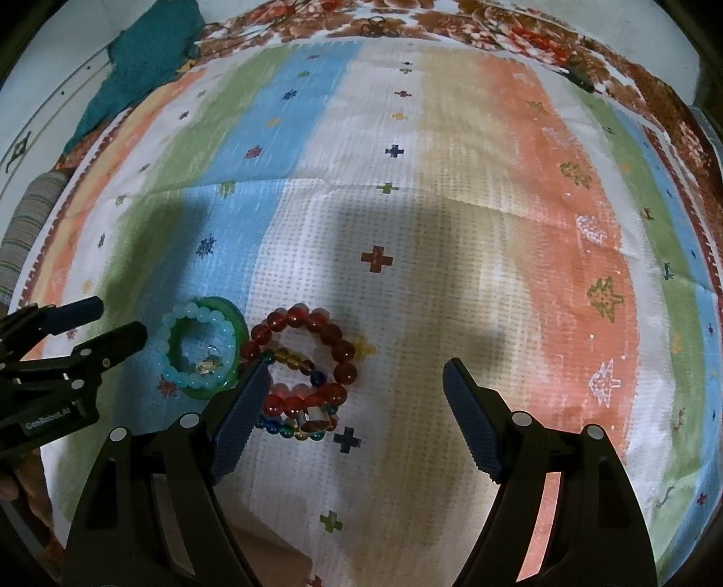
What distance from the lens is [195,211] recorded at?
21.8 cm

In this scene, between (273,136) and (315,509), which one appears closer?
(315,509)

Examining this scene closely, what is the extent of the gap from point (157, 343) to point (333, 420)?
152 millimetres

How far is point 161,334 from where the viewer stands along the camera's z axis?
17.7cm

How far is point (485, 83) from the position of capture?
0.27 m

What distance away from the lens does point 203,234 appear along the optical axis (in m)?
0.21

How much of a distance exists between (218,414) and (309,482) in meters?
0.10

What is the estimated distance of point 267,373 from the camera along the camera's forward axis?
0.372 ft

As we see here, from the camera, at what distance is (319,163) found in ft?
0.72

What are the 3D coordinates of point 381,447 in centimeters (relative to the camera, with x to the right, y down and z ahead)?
(1.2, 8.7, 14.2)

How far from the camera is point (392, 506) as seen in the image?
127 mm

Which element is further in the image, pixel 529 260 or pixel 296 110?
pixel 296 110

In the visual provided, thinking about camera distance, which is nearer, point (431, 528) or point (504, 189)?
point (431, 528)

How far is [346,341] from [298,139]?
0.20 m

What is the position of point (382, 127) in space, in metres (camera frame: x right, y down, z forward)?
(0.022, -0.162, 0.233)

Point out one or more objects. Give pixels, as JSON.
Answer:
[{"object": "red bead bracelet", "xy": [307, 357]}]

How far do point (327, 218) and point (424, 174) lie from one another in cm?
8.6

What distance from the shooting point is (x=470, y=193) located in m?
0.20
